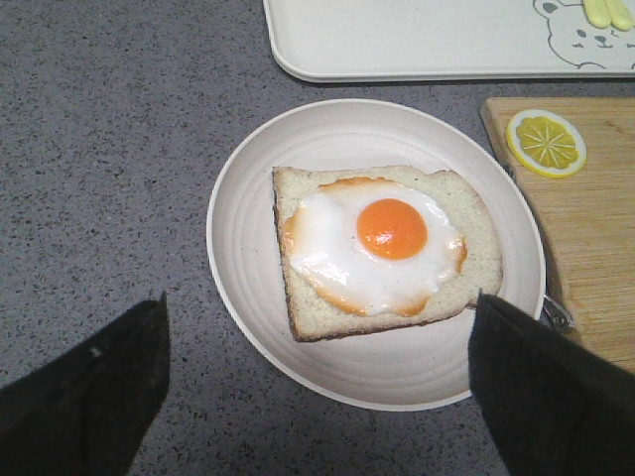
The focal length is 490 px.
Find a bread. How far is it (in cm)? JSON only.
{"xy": [316, 319], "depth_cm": 26.2}
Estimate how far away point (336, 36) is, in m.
0.400
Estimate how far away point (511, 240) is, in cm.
30.9
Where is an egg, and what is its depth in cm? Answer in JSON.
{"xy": [373, 242], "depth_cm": 27.9}
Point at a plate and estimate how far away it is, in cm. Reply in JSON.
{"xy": [402, 369], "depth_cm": 26.8}
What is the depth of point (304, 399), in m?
0.258
